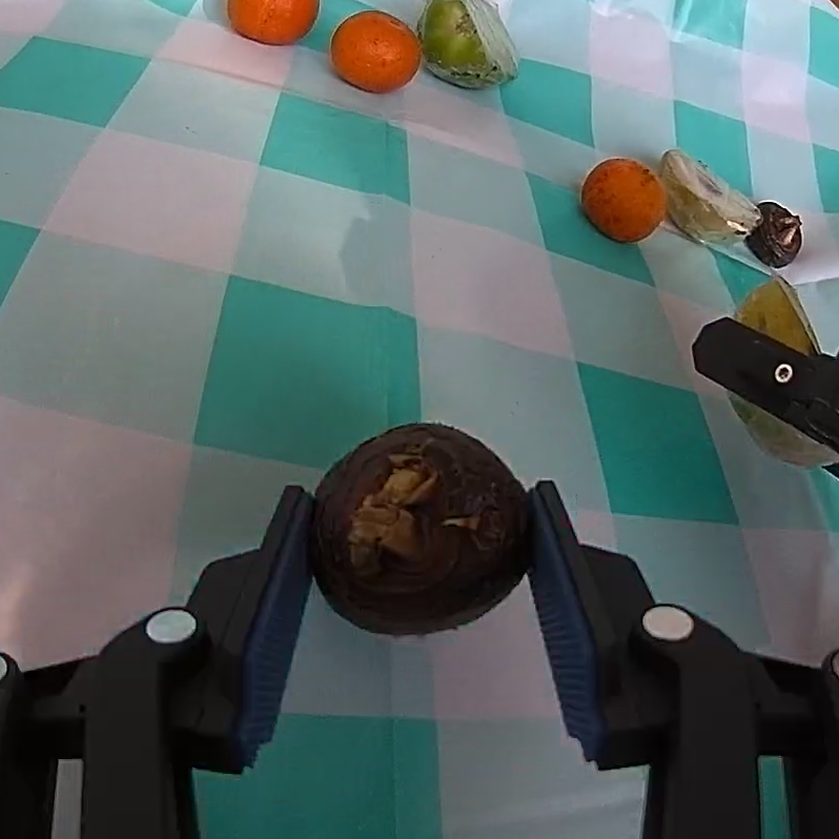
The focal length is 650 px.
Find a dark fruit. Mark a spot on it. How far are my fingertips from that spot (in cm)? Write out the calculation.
Where the fingertips would meet: pixel (423, 512), depth ≈ 13.1 cm
Dark fruit: pixel (421, 541), depth ≈ 10.3 cm
Forward = object depth - fingertip depth = 10.3 - 13.1 = -2.8 cm
Right of the fingertips ≈ 0.0 cm
Down from the fingertips ≈ -0.2 cm
Distance = √(forward² + right² + down²) = √((-2.8)² + 0.0² + (-0.2)²) = 2.8 cm
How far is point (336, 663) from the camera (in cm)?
11.9
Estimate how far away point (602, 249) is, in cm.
27.1
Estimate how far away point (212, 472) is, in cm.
13.6
